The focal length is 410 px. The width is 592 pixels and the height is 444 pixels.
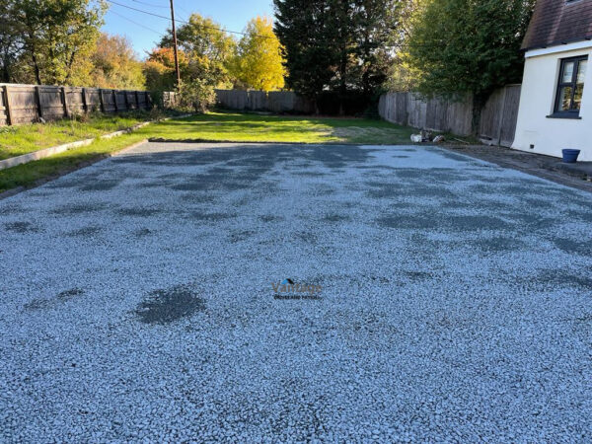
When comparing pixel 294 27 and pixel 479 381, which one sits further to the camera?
pixel 294 27

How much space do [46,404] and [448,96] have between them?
51.3 feet

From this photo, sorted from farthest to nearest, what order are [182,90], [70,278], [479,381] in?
[182,90], [70,278], [479,381]

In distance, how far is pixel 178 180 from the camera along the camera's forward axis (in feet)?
24.7

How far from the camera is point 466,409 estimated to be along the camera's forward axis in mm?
1978

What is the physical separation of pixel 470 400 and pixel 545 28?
41.1ft

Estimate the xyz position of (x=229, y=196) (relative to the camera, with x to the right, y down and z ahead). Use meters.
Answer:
(-1.02, -0.38, 6.31)

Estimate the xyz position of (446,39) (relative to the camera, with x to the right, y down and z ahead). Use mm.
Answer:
(4998, -6047, 13758)

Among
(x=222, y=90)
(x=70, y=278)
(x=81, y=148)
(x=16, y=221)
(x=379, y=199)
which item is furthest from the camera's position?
(x=222, y=90)

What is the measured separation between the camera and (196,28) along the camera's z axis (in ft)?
143

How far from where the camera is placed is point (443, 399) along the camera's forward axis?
205 cm

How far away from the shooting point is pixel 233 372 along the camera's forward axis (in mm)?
2225

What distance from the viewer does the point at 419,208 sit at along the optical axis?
5758mm

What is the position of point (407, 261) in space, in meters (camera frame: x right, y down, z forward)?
(1.02, 0.37, 3.82)

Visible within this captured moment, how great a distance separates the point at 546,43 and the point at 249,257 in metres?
11.2

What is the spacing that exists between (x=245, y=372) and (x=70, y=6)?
26804mm

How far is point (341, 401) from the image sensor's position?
6.66 ft

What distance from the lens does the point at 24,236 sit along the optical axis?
4.39 m

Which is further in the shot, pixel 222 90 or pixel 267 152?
pixel 222 90

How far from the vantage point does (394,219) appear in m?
5.22

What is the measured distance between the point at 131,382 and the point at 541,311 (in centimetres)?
272

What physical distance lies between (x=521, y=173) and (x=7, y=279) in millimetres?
9118

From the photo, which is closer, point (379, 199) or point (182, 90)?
point (379, 199)
